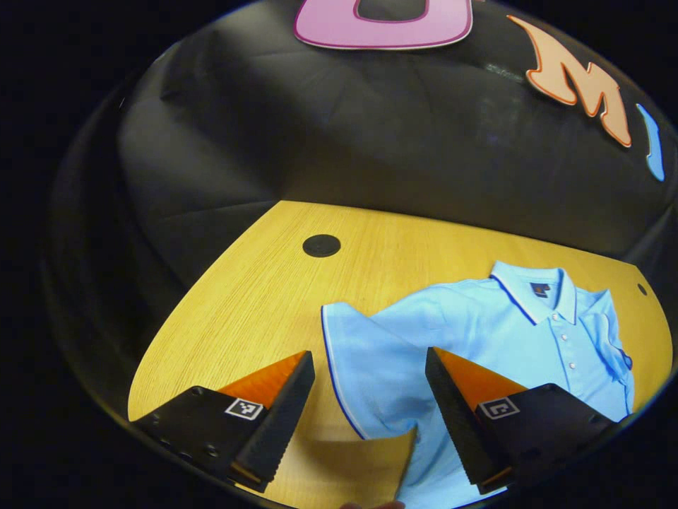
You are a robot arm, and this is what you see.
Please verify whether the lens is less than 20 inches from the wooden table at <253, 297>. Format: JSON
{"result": true}
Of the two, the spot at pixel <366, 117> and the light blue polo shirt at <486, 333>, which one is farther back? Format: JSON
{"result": "spot at pixel <366, 117>"}
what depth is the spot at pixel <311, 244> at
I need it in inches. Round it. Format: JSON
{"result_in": 11}
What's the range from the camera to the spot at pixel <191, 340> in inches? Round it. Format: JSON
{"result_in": 6}
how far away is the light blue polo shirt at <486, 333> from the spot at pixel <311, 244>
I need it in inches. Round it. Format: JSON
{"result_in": 9}
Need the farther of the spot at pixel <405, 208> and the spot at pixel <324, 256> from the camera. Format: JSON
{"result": "spot at pixel <405, 208>"}
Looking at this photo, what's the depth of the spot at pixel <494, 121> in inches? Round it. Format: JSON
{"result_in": 8}
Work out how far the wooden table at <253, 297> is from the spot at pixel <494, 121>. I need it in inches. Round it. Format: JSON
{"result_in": 16}
